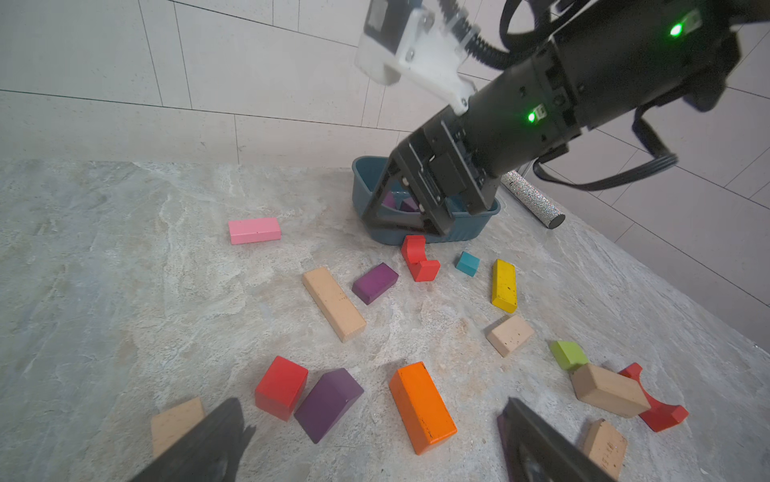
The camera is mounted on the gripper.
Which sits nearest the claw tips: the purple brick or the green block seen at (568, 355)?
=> purple brick
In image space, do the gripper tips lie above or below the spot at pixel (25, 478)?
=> above
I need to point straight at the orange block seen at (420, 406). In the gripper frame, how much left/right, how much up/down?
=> right 1.4 inches and down 4.9 inches
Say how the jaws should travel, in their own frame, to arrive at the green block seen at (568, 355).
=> right 8.8 inches, down 6.3 inches and forward 6.5 inches
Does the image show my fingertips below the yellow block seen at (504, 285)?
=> yes
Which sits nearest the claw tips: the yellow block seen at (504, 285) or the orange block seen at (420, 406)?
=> orange block
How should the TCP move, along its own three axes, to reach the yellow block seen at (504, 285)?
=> right 7.1 inches, down 5.1 inches and forward 9.9 inches
